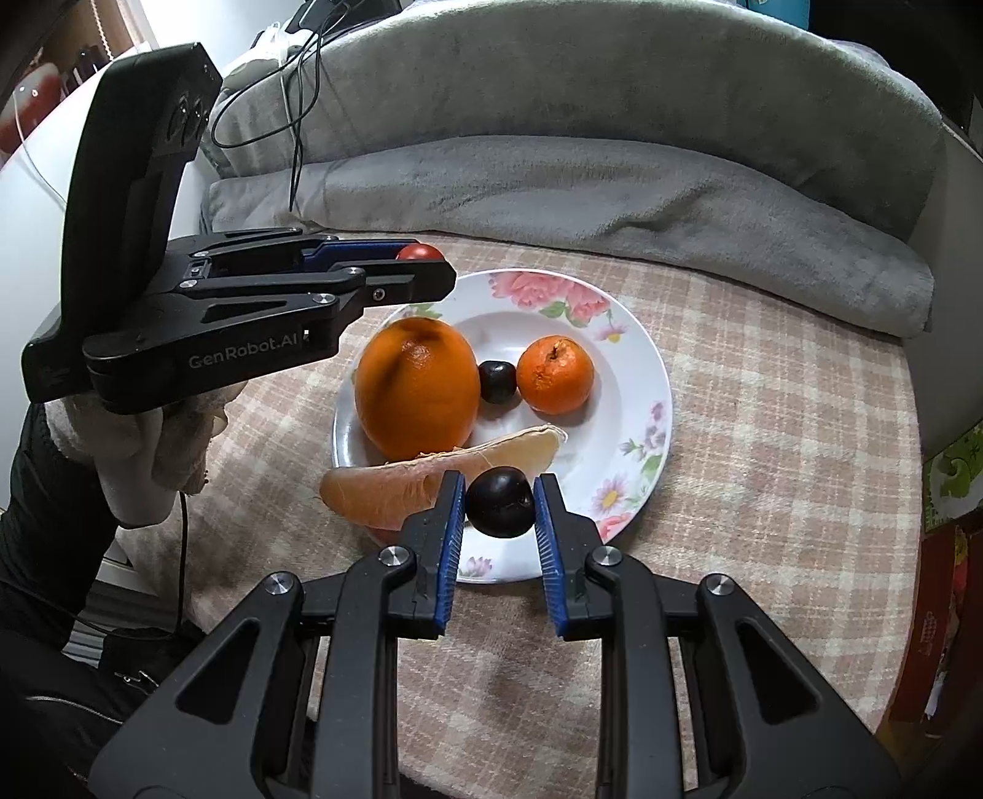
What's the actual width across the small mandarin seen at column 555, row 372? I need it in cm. Roughly 4 cm
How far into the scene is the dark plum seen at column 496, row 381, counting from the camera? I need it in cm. Roughly 20 cm
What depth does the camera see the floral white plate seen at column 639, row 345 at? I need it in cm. Roughly 19 cm
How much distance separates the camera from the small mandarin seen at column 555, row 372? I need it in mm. Roughly 182 mm
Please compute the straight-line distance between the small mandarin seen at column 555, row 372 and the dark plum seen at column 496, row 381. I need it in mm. Roughly 36 mm
